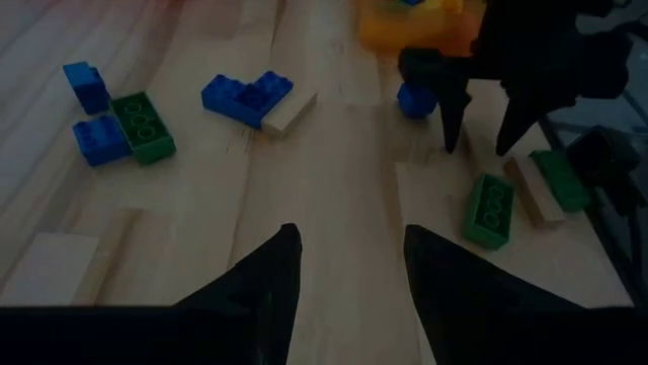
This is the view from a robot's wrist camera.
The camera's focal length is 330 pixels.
<question>From the camera's viewpoint, should the small blue brick @ <84, 77> be moved left or right to close the sideways gap to the long tan block @ <543, 209>?</question>
<answer>right</answer>
<question>If you cropped rows off the bottom of the photo one at a time, which of the green block @ <149, 138> or the long tan block @ <543, 209> would disappear first?</question>
<answer>the long tan block</answer>
<question>Which way would a fan aimed from the green block @ <149, 138> at the long tan block @ <543, 209> push the air, right or left as seen by the camera?</question>
<answer>right</answer>
<question>If you slide a card upward over the picture from the bottom, which of the long tan block @ <543, 209> or the green block @ <149, 138> disappears sooner?</question>
<answer>the long tan block</answer>
<question>In a horizontally flipped, selfie-style version of this photo, is the small blue brick @ <84, 77> on the left or right?</question>
<answer>right</answer>
<question>If one arm comes in from the left edge of the photo and another from the right, which arm is nearer to the green block @ <149, 138>, left or right?</question>
<answer>left</answer>
